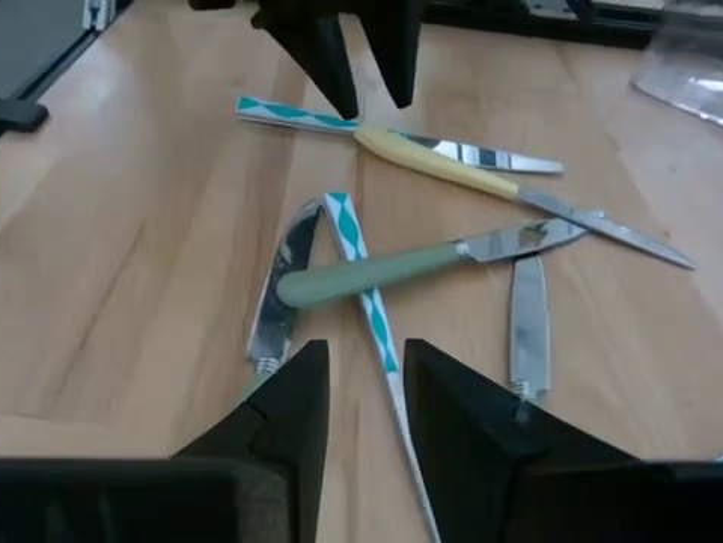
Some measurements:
Q1. For which would a laser rangefinder at the camera measure a shorter light flight time: the yellow-handled knife at (383, 142) or the green-handled knife at (309, 287)? Return JSON.
A1. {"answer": "the green-handled knife"}

Q2. If the yellow-handled knife at (383, 142) is tapped gently on its right side as the camera sees it, so it shifts a bit, are the blue-patterned knife at (256, 110) and the yellow-handled knife at (383, 142) further apart or closer together afterwards? Return JSON.
A2. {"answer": "closer together"}

Q3. If the blue-patterned knife at (256, 110) tows the yellow-handled knife at (383, 142) behind it, which way is the pair heading in the image, right or left? Return JSON.
A3. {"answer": "left"}

Q4. Reading the photo row by row from the top, which of the green-handled knife at (309, 287) or the yellow-handled knife at (383, 142) would you reach first? Return JSON.
A4. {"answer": "the yellow-handled knife"}

Q5. If a horizontal line swept up the image from its bottom edge, which would it touch first, the blue-patterned knife at (256, 110) or the green-handled knife at (309, 287)? Return JSON.
A5. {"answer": "the green-handled knife"}

